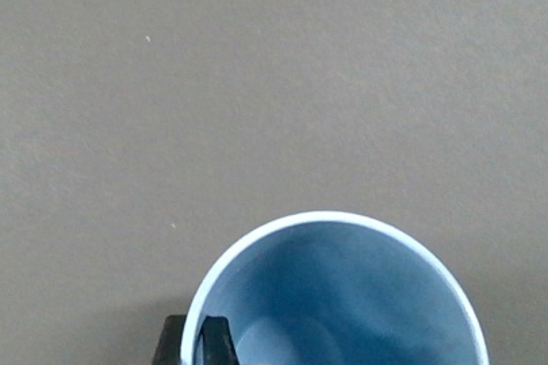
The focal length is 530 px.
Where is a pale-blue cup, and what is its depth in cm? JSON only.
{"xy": [325, 295], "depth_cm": 19.7}
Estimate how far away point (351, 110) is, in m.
0.250
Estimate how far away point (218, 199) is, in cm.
24.1
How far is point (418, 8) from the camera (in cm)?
25.9
